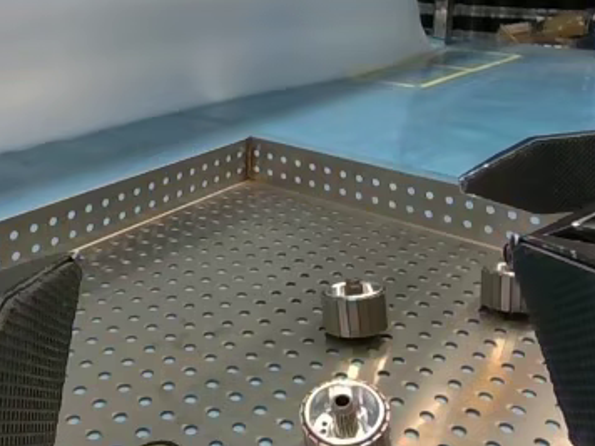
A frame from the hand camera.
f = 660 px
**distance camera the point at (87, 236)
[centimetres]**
44.7 centimetres

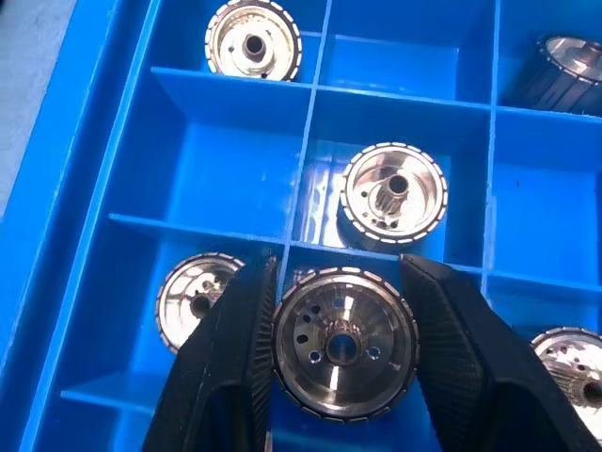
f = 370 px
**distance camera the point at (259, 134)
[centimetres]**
15.4 centimetres

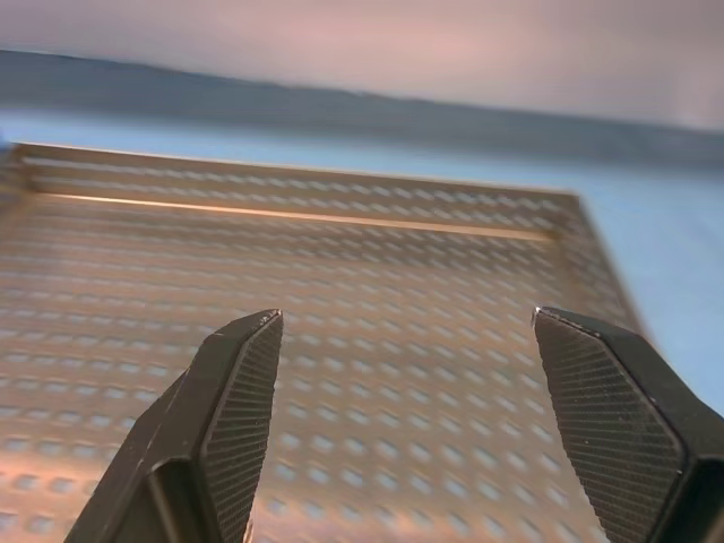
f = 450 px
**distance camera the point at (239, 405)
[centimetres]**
7.1 centimetres

